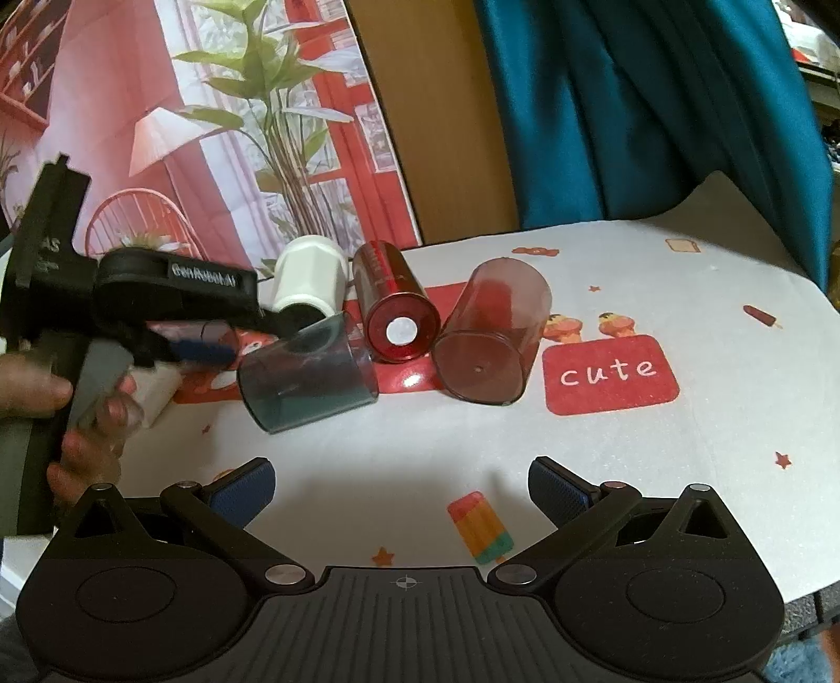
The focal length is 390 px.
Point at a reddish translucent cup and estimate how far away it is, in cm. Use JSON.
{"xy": [485, 349], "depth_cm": 23.2}
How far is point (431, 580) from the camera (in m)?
0.056
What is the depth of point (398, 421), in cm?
27.2
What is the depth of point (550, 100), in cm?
37.8
